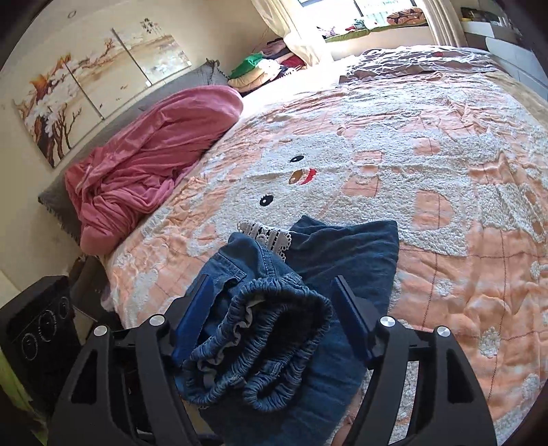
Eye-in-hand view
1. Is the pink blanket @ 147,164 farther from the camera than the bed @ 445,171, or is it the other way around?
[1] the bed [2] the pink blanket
[2]
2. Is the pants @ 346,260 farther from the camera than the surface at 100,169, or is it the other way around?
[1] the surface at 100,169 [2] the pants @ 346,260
[1]
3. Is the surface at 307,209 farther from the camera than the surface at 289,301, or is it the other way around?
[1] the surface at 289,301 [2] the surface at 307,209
[2]
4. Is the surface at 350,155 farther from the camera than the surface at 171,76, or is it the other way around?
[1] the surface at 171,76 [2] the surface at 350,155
[1]
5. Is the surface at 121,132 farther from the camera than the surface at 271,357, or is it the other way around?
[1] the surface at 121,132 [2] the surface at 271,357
[1]
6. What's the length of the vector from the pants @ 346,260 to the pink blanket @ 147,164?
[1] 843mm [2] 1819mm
[1]
